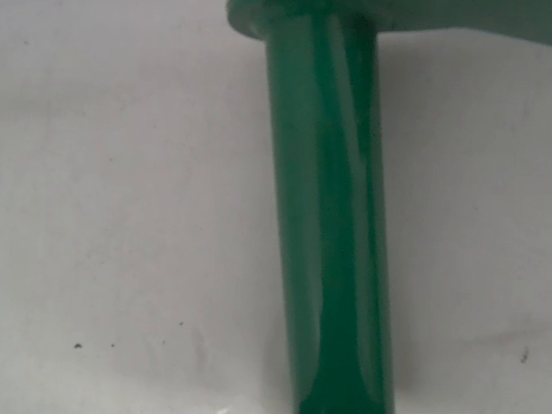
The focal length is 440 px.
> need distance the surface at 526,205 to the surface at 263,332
Approx. 0.069 meters
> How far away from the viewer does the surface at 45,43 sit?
Approx. 0.110 meters
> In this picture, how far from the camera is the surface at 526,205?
Approx. 0.098 meters
